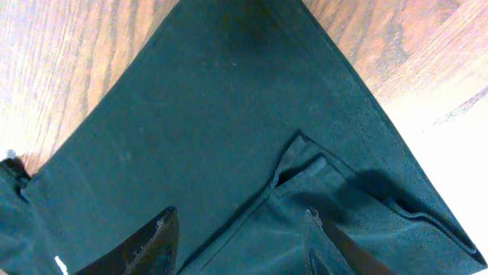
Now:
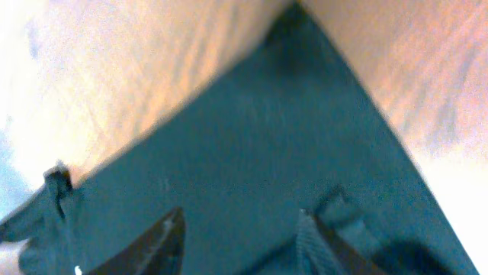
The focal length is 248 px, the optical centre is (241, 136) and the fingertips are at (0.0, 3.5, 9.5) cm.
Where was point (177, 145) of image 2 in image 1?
[131, 114]
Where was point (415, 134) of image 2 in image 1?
[365, 57]
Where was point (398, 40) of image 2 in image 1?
out of view
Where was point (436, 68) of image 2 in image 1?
out of view
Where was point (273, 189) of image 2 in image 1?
[235, 142]
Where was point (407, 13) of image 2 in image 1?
out of view
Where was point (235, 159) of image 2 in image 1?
[193, 117]
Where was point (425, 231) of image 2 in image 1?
[386, 161]
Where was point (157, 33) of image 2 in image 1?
out of view
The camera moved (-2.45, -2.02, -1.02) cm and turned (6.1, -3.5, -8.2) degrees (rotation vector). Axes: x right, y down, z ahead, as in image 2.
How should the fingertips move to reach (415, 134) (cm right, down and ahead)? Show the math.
Match in image 1: (365, 57)
Lens distortion: small
Without the rotation = (365, 57) rotated by (-6.1, 3.5, 8.2) degrees = (390, 103)
Disparity in y = 103 − 134 = -31 px
Pixels from centre = 103 − 136 = -33 px
Depth = (focal length × move down − pixels from centre × move ahead) / disparity = (248 × (-2.02) − (-33) × (-1.02)) / (-31) = (-500.96 − 33.66) / (-31) = -534.62 / (-31) = 17.2 cm
Right of the camera ≈ 12.2 cm
Down from the camera ≈ -0.2 cm
Offset = (right, down, depth) − fingertips = (12.2, -0.2, 17.2) − (0.0, 3.5, 9.5) = (12.2, -3.7, 7.7) cm
Is that point where the fingertips would close? no
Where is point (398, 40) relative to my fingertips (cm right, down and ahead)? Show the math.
Match in image 1: out of view, so can't triangulate
Estimated depth ≈ 18.0 cm
Right of the camera = (x − centre x) × depth / focal length = (398 − 241) × 18.0 / 248 = 11.4 cm
Down from the camera = (y − centre y) × depth / focal length = (40 − 136) × 18.0 / 248 = -7.0 cm
Offset = (right, down, depth) − fingertips = (11.4, -7.0, 18.0) − (0.0, 3.5, 9.5) = (11.4, -10.5, 8.5) cm
Is that point where the fingertips would close? no
